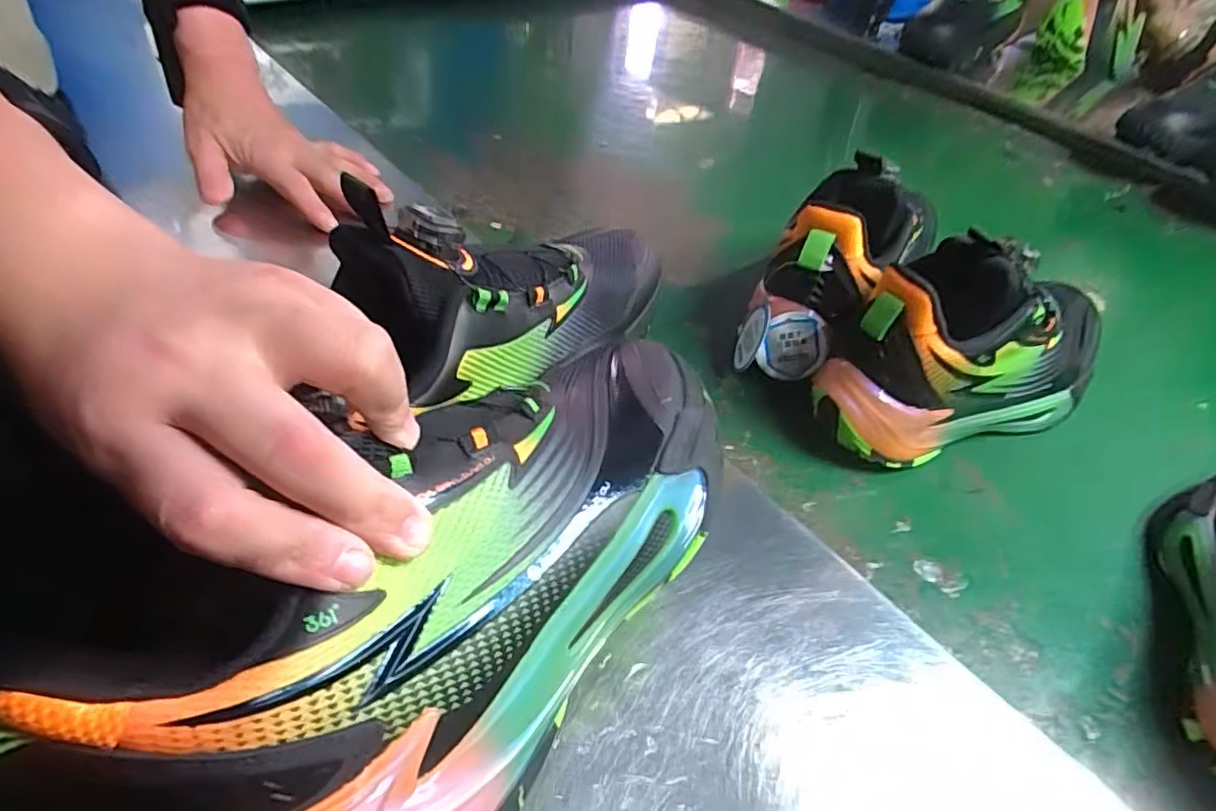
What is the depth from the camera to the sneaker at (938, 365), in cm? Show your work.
Edge pixels: (813, 375), (1092, 374)
True size across the view ≈ 18.6 cm
Apparent size = √((1092 − 813)² + (375 − 374)²) = 279 px
Focal length ≈ 620 px
Depth = focal length × true size ÷ apparent size = 620 × 18.6 ÷ 279 = 41.3 cm
